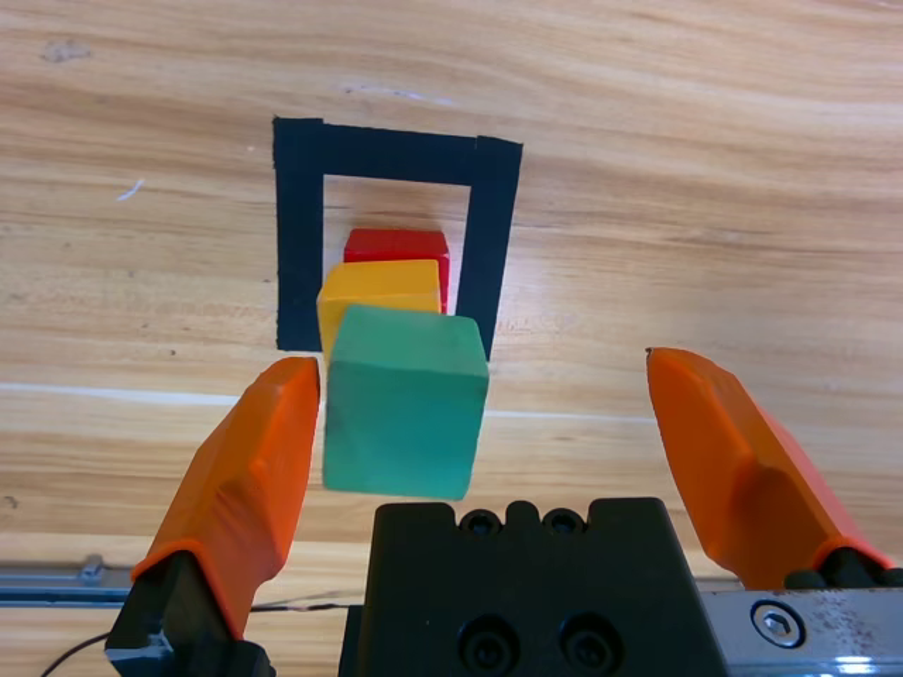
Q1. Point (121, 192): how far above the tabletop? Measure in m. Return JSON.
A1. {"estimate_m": 0.00}

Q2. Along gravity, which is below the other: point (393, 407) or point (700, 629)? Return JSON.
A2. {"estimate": "point (393, 407)"}

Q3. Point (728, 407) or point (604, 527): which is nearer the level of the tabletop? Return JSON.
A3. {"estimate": "point (728, 407)"}

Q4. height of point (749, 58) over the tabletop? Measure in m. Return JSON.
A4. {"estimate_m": 0.00}

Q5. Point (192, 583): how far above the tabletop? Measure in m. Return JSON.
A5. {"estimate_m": 0.18}

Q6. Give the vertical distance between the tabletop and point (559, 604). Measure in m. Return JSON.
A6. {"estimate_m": 0.20}

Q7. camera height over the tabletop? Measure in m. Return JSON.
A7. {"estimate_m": 0.24}

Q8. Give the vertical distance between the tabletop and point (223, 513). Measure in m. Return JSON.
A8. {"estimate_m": 0.17}

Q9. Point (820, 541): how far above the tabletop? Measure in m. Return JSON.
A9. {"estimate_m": 0.19}

